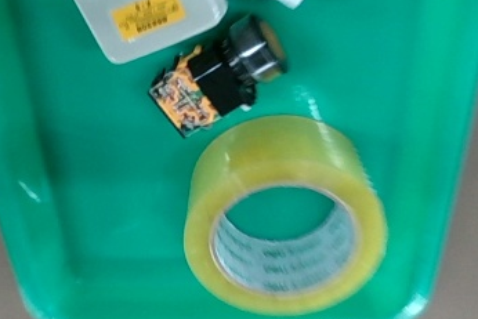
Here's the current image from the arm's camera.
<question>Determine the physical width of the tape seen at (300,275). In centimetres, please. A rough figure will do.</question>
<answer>10 cm</answer>
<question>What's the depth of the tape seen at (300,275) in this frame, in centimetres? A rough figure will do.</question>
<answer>32 cm</answer>
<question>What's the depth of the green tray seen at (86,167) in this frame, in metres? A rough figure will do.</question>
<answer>0.33 m</answer>
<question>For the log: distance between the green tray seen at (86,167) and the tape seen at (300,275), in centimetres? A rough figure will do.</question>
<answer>15 cm</answer>
